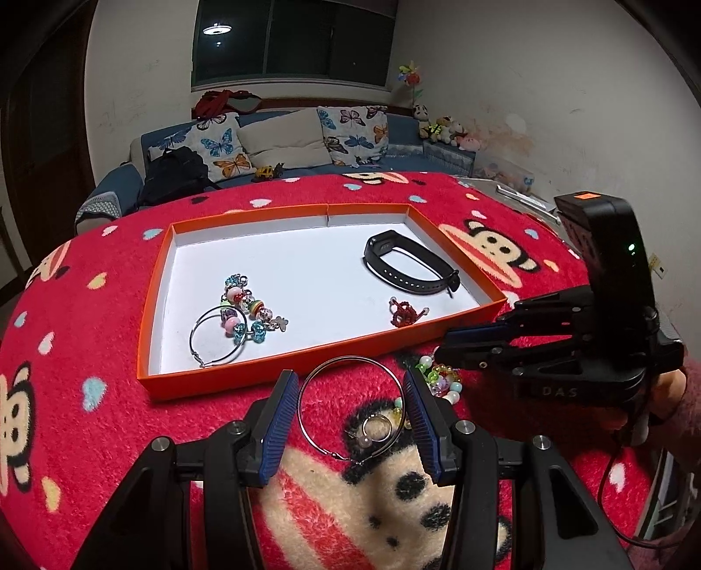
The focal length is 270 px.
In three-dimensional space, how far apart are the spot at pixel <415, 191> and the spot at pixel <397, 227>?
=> approx. 17.4 centimetres
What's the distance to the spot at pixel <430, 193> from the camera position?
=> approx. 47.1 centimetres
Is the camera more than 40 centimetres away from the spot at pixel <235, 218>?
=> no
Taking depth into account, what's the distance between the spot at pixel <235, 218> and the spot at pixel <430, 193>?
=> approx. 36.7 centimetres
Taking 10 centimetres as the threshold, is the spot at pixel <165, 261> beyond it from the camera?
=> yes
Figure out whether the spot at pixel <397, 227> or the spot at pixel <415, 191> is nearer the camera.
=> the spot at pixel <397, 227>
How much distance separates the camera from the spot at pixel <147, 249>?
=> approx. 25.8 centimetres
